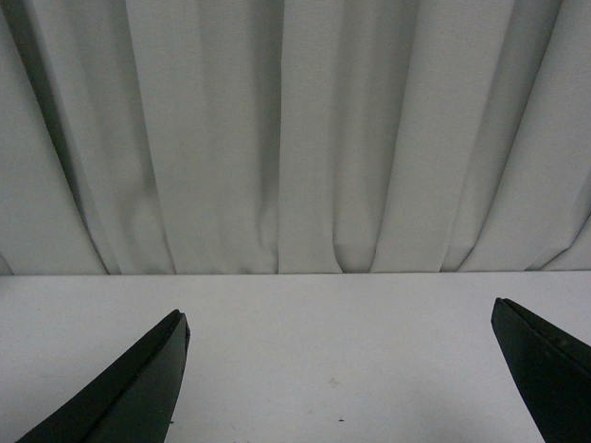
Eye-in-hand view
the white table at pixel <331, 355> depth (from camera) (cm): 41.5
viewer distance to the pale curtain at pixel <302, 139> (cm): 39.1
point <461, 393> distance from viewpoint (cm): 37.2
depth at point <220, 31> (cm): 35.0
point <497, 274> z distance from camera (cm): 53.5
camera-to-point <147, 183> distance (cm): 45.8
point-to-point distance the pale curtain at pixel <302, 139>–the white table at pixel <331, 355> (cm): 23.7
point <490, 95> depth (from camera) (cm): 38.4
